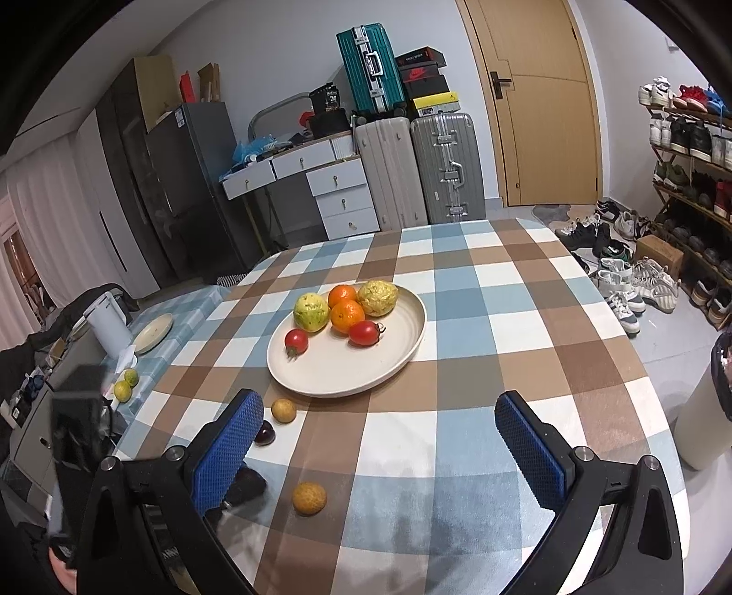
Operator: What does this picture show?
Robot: A gripper reaches over a checked tablecloth with fruit on and around a plate, in a room with luggage and shoes.
Operator: Depth of the small plate at (153, 333) from the viewer? Answer in mm. Just the number.
Robot: 757
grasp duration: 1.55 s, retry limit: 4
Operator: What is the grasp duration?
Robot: The grasp duration is 1.55 s.
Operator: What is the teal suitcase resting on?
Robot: The upright suitcases below it
Operator: Which one is deeper in the image, the point at (338, 291) or the point at (309, 453)?
Robot: point at (338, 291)
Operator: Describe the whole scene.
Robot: A table with a checked cloth fills the middle of the view, holding a plate of fruit and a few small round fruits, with two dark gripper jaws with blue pads in front. Behind it are suitcases, a white desk with drawers, a dark fridge-like cabinet and a wooden door. On the right, shoes fill a rack and lie on the floor beside it.
